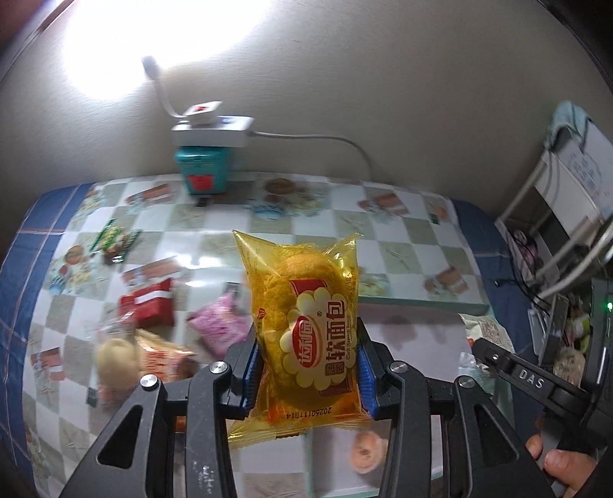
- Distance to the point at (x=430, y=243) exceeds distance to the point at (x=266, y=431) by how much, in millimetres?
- 289 mm
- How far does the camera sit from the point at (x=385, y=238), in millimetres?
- 366 mm
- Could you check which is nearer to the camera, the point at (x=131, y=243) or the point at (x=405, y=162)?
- the point at (x=131, y=243)
